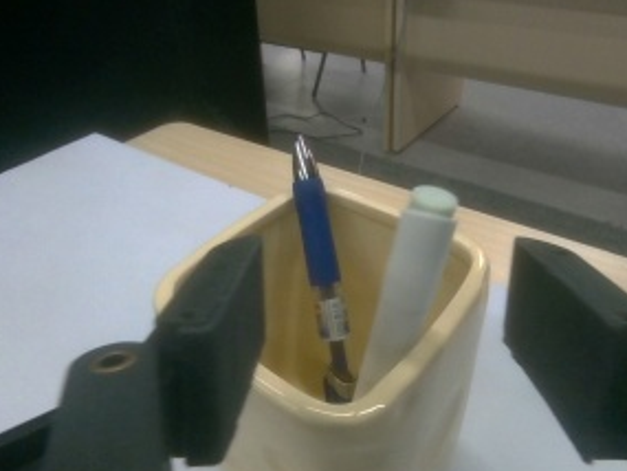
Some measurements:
Prompt: the point at (366, 117) further from lens than the pale white-green marker stick at pixel (408, 289)
Response: Yes.

Prompt: How far does the point at (47, 364) lie from the point of view of this shot in millimeters?
Response: 270

Prompt: Tell me if the point at (518, 3) is farther away than the point at (608, 366).
Response: Yes.

